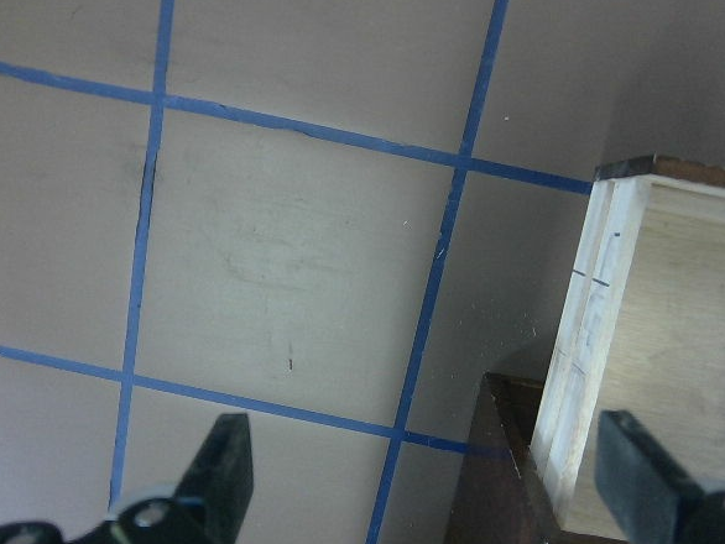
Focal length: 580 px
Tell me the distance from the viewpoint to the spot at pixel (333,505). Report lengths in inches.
20 inches
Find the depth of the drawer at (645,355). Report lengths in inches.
13 inches
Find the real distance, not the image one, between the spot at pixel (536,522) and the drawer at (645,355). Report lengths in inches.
4 inches
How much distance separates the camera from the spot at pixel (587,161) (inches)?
17 inches
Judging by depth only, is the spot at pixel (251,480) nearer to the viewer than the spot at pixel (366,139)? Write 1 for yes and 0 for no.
1
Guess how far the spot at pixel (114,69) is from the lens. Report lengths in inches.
17 inches
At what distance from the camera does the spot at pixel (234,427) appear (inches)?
5 inches
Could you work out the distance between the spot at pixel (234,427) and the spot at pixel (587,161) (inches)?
15 inches
